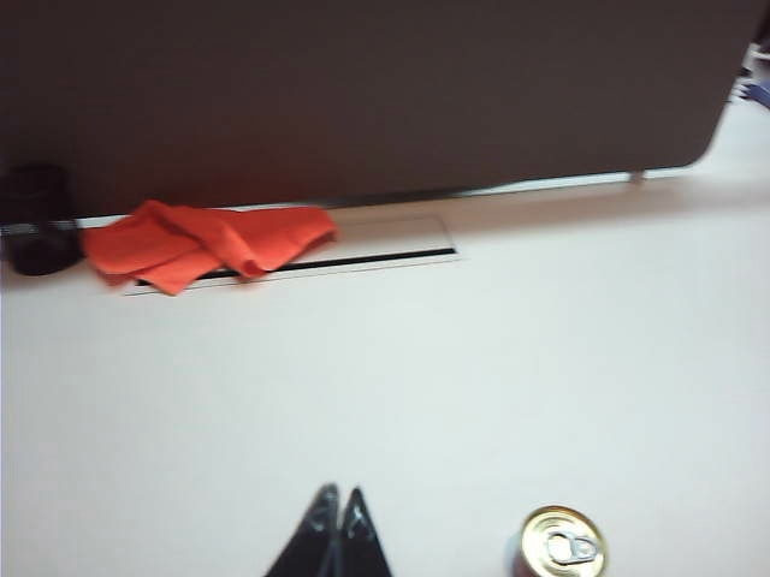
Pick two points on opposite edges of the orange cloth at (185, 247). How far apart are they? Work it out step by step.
Real span ~ 25.5 cm
Edge pixels: (82, 244), (299, 252)
Span in the image = sqrt((299 - 82)**2 + (252 - 244)**2) = 217 px
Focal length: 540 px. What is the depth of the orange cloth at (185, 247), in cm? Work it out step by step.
Distance = focal length * real span / span in the image = 540 * 25.5 / 217 = 63.5 cm
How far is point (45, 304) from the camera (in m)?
0.592
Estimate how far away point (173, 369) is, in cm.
51.7
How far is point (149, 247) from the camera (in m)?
0.662
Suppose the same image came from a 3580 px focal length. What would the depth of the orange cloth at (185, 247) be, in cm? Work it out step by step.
Distance = focal length * real span / span in the image = 3580 * 25.5 / 217 = 420.7 cm
